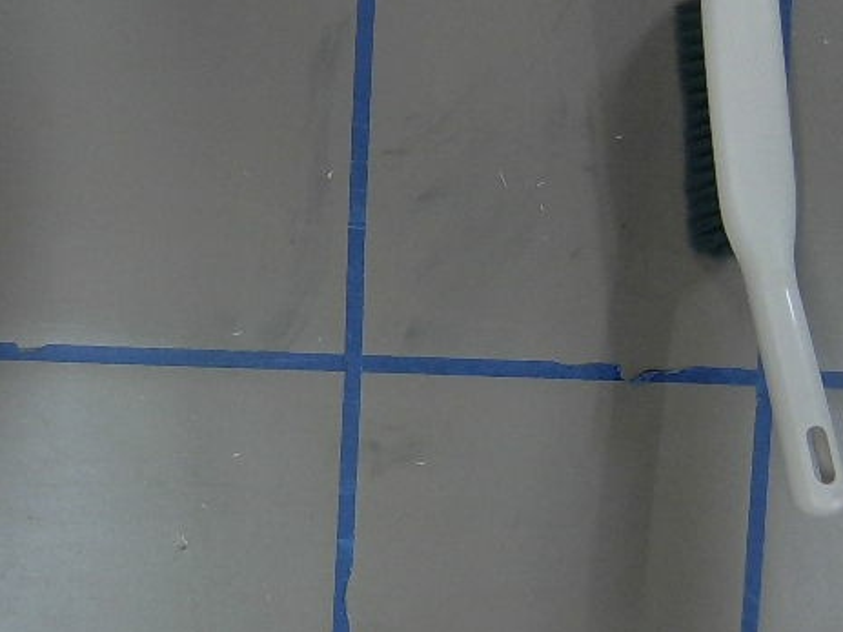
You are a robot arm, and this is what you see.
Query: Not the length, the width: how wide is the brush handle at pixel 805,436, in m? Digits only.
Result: 0.023
